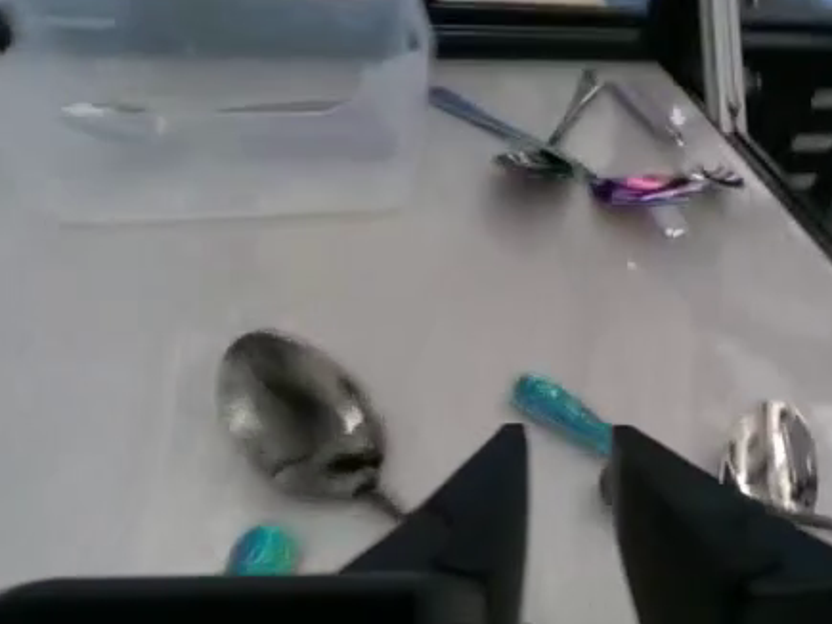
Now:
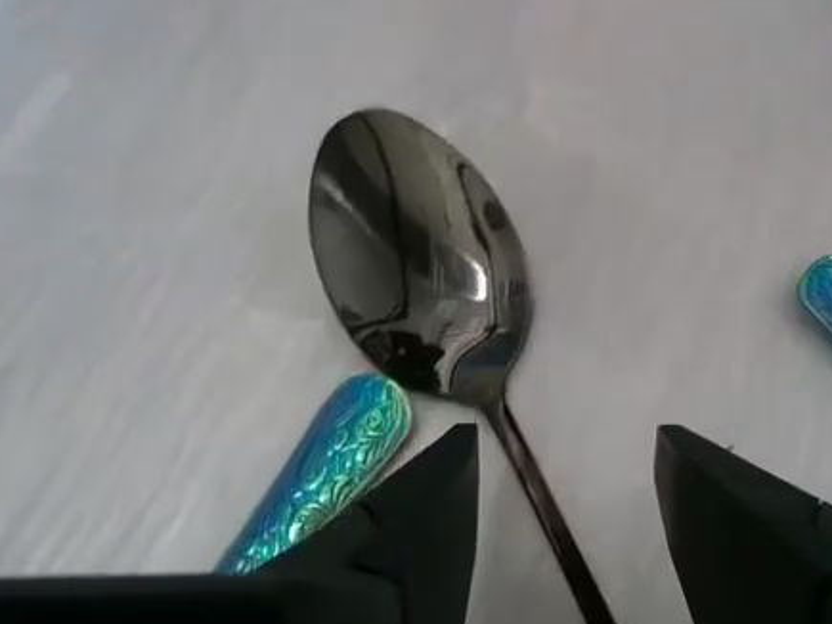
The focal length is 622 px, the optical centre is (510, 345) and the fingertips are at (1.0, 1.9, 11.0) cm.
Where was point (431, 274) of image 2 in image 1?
[323, 424]
